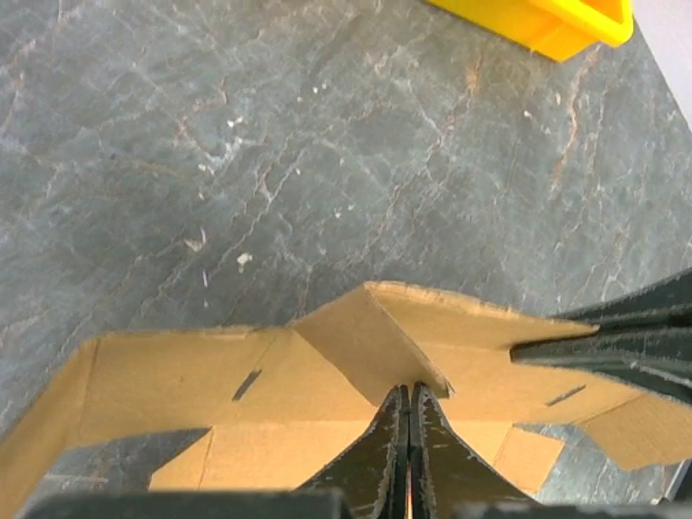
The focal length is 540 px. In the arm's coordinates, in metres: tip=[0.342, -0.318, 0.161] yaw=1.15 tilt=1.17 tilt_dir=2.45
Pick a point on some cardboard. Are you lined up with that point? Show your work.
Cardboard: at (285, 396)
Spot straight below the gripper: (269, 423)
Error right in the image ≈ -0.002 m
Error up in the image ≈ 0.010 m
Image right, in the arm's axes = (cos(yaw), sin(yaw)) = (cos(1.15), sin(1.15)) = (0.408, 0.913)
Image up, in the arm's axes = (-sin(yaw), cos(yaw)) = (-0.913, 0.408)
Move = error right × image right + error up × image up = -0.002 × (0.408, 0.913) + 0.010 × (-0.913, 0.408) = (-0.010, 0.002) m
New position = tip + move = (0.342, -0.318) + (-0.010, 0.002) = (0.332, -0.316) m
Distance to move = √((-0.010)² + 0.002²) = 0.010 m
Lined up (within 0.02 m)? 0.010 < 0.02, so yes
